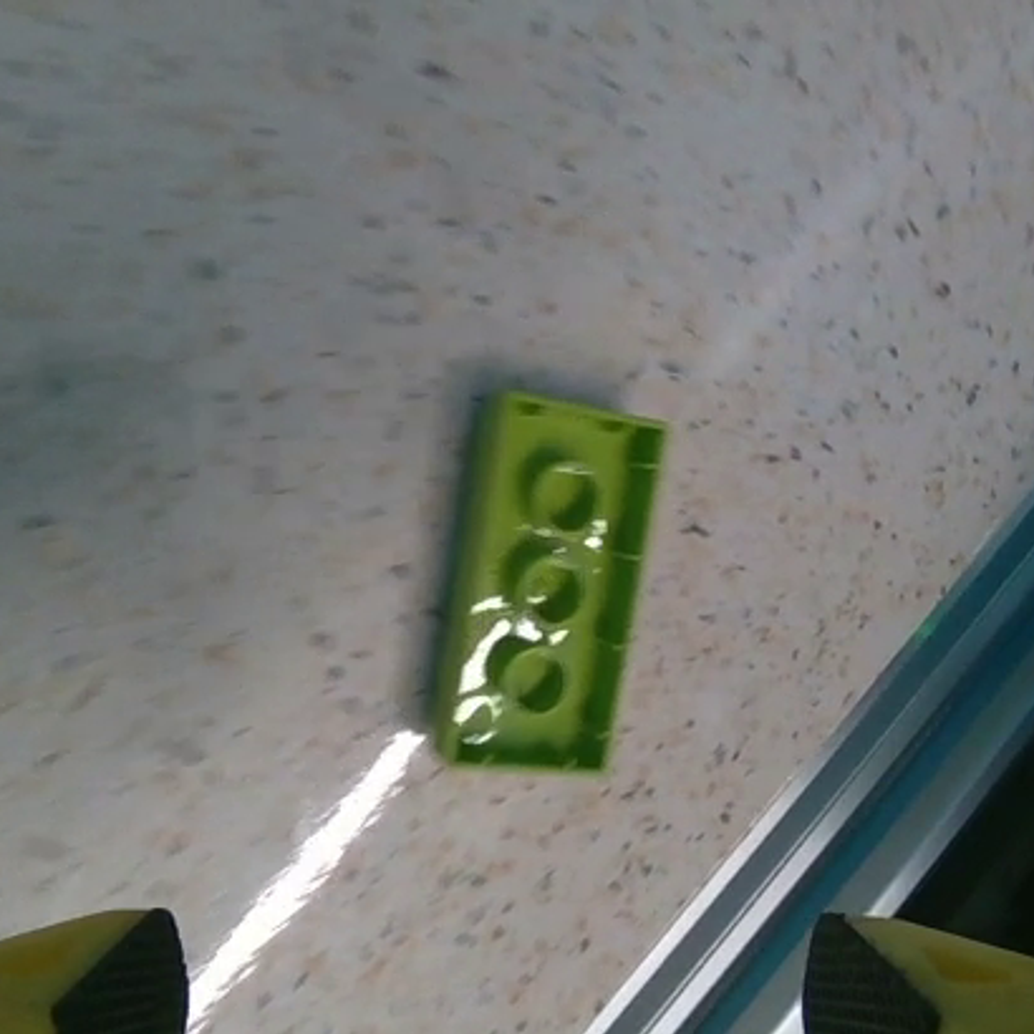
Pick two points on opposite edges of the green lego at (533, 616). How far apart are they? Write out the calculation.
True span ≈ 6.3 cm
Opposite edges: (505, 764), (574, 403)
Apparent span = √((574 - 505)² + (764 - 403)²) = 368 px
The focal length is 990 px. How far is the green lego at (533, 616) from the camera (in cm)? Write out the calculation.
Distance = focal length × true span / apparent span = 990 × 6.3 / 368 = 16.9 cm
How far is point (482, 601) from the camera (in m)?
0.167
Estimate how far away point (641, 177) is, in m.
0.176
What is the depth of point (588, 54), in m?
0.169
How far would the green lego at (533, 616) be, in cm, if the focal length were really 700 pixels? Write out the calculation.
Distance = focal length × true span / apparent span = 700 × 6.3 / 368 = 12.0 cm
